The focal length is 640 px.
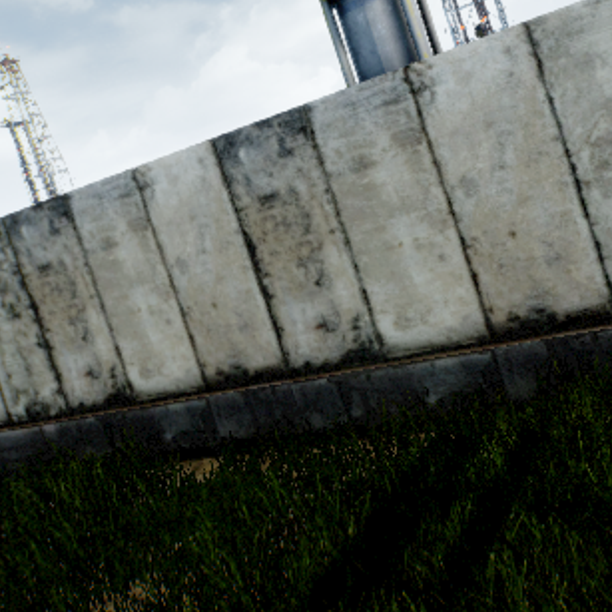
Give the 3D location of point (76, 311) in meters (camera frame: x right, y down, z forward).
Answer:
(-3.09, 0.02, 8.99)

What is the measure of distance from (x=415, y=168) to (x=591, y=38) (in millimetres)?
2041

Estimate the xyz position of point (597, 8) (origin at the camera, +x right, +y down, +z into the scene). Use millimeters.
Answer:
(2587, -2613, 5157)

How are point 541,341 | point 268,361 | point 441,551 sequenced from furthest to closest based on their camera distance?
point 268,361 > point 541,341 > point 441,551

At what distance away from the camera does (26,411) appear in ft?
32.9

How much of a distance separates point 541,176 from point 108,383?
6.30 meters

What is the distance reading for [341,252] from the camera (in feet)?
23.0

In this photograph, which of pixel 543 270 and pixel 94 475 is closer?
pixel 543 270

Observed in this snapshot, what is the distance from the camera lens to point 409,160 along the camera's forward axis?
20.8ft

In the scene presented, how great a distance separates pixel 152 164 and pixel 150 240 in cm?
97

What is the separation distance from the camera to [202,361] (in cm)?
834

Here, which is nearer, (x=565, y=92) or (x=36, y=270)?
(x=565, y=92)

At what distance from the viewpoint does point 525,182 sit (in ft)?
19.5

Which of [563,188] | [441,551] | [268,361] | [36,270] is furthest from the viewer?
[36,270]

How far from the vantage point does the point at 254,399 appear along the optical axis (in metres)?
8.13

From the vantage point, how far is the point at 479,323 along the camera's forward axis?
6.63m

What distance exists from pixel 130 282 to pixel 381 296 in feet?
11.2

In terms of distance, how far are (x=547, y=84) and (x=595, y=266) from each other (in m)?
1.77

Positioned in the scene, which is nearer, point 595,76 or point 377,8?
point 595,76

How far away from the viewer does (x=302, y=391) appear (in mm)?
7791

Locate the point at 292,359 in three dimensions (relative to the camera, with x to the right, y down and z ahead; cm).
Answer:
(-15, 58, 775)

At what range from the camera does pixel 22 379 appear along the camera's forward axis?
987 centimetres

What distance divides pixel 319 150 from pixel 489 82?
1929 millimetres
